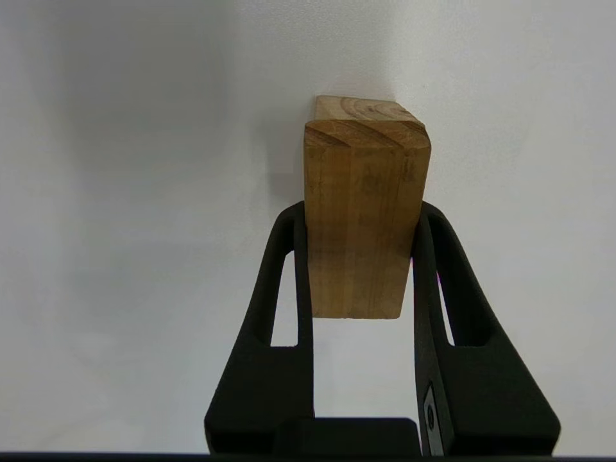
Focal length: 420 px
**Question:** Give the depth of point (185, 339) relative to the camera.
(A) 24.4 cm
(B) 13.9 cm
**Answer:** (A) 24.4 cm

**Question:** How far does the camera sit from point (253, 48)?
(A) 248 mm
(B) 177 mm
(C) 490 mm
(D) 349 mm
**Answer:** (B) 177 mm

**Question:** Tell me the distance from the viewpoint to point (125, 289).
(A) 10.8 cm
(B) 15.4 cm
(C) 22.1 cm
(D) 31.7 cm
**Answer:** (C) 22.1 cm

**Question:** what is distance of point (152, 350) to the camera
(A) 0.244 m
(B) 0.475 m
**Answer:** (A) 0.244 m

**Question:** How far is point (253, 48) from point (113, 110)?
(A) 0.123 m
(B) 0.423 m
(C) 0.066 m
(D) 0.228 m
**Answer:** (C) 0.066 m

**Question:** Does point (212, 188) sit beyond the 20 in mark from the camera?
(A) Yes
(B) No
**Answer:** (B) No

